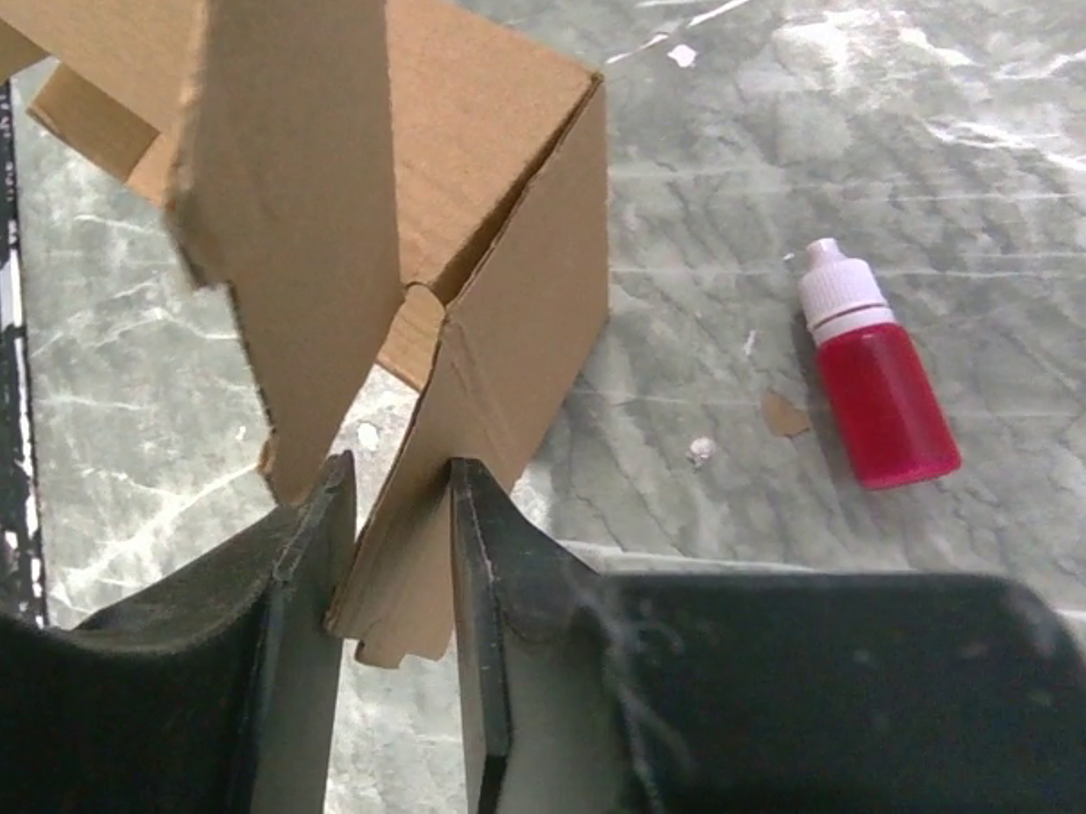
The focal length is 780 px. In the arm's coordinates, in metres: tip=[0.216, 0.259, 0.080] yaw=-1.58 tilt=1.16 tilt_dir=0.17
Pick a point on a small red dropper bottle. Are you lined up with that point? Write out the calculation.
Small red dropper bottle: pixel (891, 424)
Going straight down, the gripper lands at: (513, 508)
Offset right in the image ≈ 0.091 m
Offset up in the image ≈ 0.014 m
Image right, in the arm's axes = (cos(yaw), sin(yaw)) = (cos(-1.58), sin(-1.58)) = (-0.009, -1.000)
Image up, in the arm's axes = (-sin(yaw), cos(yaw)) = (1.000, -0.009)
Move = offset right · image right + offset up · image up = 0.091 · (-0.009, -1.000) + 0.014 · (1.000, -0.009) = (0.013, -0.091) m
Goal = tip + move = (0.216, 0.259) + (0.013, -0.091) = (0.229, 0.168) m
Length of the move = √(0.013² + (-0.091)²) = 0.092 m
Lined up (within 0.02 m)? 0.092 ≥ 0.02, so no
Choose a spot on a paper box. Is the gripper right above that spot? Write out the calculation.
Paper box: pixel (359, 140)
Going straight down, the gripper lands at: (513, 508)
Offset right in the image ≈ 0.022 m (as if seen from straight overhead; perspective puts the point's pixel left of the landing spot)
Offset up in the image ≈ 0.033 m
Image right, in the arm's axes = (cos(yaw), sin(yaw)) = (cos(-1.58), sin(-1.58)) = (-0.009, -1.000)
Image up, in the arm's axes = (-sin(yaw), cos(yaw)) = (1.000, -0.009)
Move = offset right · image right + offset up · image up = 0.022 · (-0.009, -1.000) + 0.033 · (1.000, -0.009) = (0.033, -0.022) m
Goal = tip + move = (0.216, 0.259) + (0.033, -0.022) = (0.249, 0.237) m
Length of the move = √(0.033² + (-0.022)²) = 0.040 m
Lined up (within 0.02 m)? 0.040 ≥ 0.02, so no
